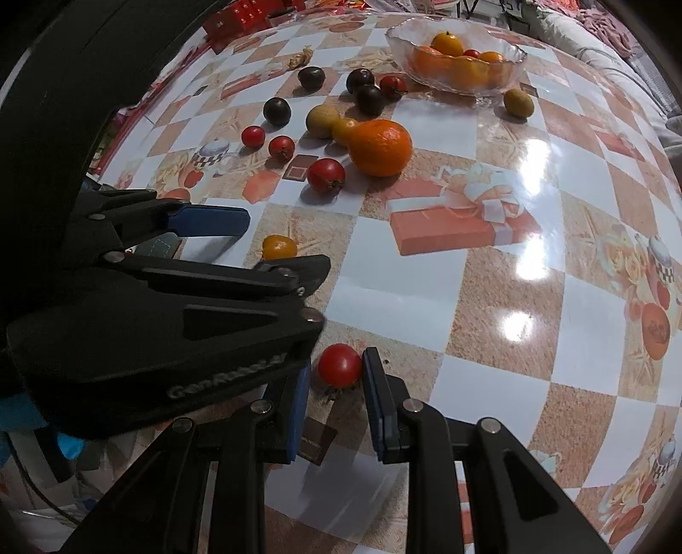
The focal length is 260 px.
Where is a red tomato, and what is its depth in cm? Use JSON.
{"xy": [339, 366], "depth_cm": 11.6}
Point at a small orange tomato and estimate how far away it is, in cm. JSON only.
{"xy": [278, 247], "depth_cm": 14.3}
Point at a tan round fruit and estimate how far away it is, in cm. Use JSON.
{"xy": [323, 116], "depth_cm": 15.7}
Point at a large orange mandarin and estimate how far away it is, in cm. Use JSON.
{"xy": [380, 148], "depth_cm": 12.9}
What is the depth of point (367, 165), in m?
0.140
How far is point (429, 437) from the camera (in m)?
0.063
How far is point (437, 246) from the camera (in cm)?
13.5
